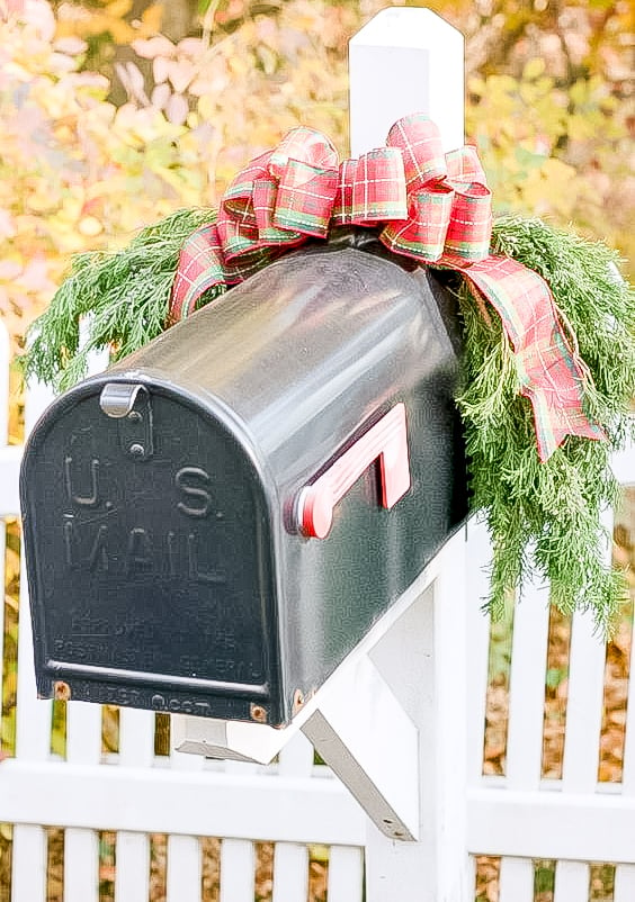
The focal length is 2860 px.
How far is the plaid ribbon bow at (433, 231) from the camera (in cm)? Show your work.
Edge pixels: (173, 277), (603, 438)
True size ≈ 32.1 cm
Size in the image = √((603 - 173)² + (438 - 277)²) = 459 px
Depth = focal length · true size / size in the image = 2860 · 32.1 / 459 = 200.0 cm
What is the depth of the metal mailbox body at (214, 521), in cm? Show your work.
Edge pixels: (281, 259), (281, 726)
True size ≈ 28.9 cm
Size in the image = 726 - 259 = 467 px
Depth = focal length · true size / size in the image = 2860 · 28.9 / 467 = 177.0 cm
